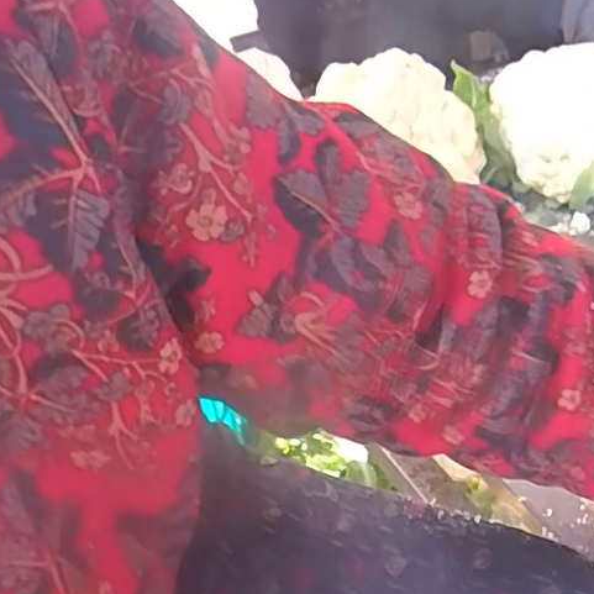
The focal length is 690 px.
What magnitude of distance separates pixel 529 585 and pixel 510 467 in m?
0.06

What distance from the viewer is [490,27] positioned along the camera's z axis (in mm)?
1148

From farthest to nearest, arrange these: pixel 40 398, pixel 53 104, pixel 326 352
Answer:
pixel 326 352
pixel 40 398
pixel 53 104

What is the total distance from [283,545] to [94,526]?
0.521ft

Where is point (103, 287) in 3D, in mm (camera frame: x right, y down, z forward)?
(-45, -2, 177)

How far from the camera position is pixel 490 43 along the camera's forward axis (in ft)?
3.83

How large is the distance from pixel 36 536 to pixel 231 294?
0.09m

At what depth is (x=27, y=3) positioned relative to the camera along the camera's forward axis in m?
0.16

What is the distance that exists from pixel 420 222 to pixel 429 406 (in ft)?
0.31

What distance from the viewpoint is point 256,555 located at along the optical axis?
0.35 metres

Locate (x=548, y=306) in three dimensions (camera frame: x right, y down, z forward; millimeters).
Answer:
(110, 4, 286)

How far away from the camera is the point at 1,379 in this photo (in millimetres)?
179

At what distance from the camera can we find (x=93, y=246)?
172 millimetres

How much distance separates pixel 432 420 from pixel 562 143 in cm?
51.8

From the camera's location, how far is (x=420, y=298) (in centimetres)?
25.8

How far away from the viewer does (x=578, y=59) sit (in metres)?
0.72

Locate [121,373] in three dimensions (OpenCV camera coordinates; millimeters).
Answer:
(-45, 21, 193)

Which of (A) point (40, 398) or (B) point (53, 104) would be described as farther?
(A) point (40, 398)

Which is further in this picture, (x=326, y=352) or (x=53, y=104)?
(x=326, y=352)

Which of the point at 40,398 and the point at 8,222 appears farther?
the point at 40,398

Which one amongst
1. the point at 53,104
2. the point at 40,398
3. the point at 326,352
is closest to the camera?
the point at 53,104

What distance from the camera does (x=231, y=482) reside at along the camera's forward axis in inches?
15.67

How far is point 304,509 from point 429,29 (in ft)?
3.54
